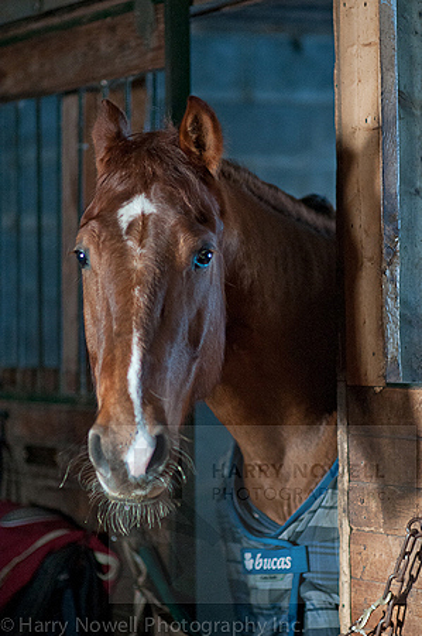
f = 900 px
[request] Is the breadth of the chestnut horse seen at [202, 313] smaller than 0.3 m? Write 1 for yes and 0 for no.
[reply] 0
